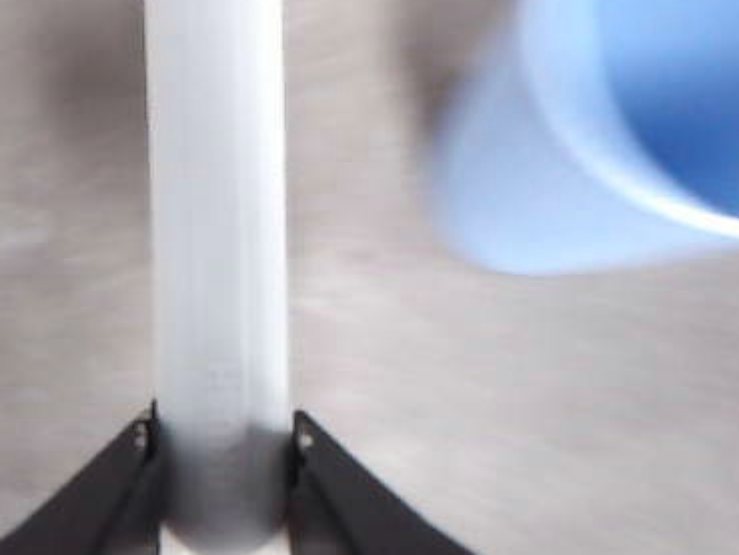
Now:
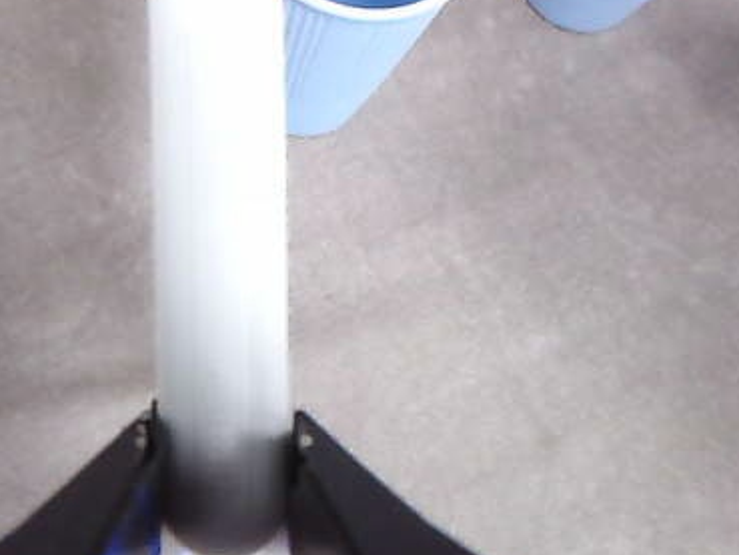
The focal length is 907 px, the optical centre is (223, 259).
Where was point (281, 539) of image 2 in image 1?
moved
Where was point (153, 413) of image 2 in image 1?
on the gripper
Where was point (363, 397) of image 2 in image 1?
out of view
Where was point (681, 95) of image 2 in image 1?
out of view
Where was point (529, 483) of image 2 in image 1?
out of view
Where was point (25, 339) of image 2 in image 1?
hidden
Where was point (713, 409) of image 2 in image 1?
out of view
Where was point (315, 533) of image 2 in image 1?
on the gripper
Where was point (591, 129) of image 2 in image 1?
out of view
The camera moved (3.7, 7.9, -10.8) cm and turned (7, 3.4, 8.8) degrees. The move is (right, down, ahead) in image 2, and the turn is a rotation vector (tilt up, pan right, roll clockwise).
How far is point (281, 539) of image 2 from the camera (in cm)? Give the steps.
In image 1: it moved, so can't triangulate
Depth by eye ≈ 12.5 cm
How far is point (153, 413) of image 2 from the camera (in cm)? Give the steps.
In image 1: it moves with the camera, so can't triangulate
Depth by eye ≈ 12.7 cm
